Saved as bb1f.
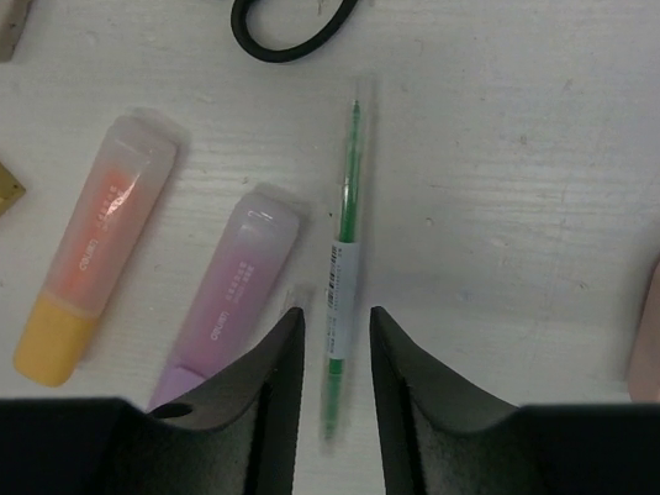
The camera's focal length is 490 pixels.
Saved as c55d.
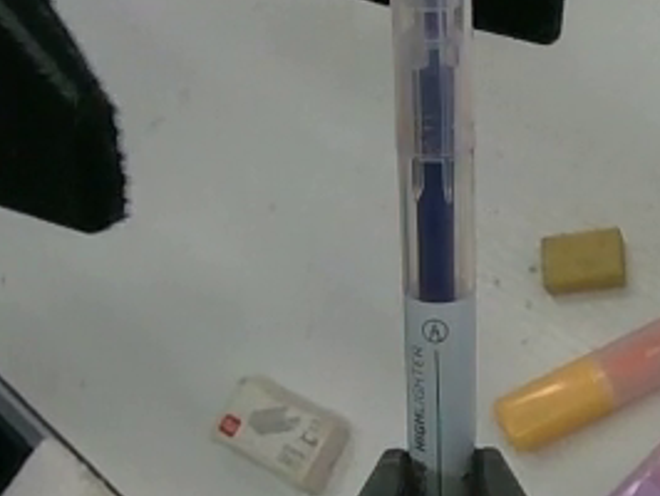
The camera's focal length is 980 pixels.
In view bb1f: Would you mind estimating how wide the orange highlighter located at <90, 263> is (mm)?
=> About 23 millimetres.
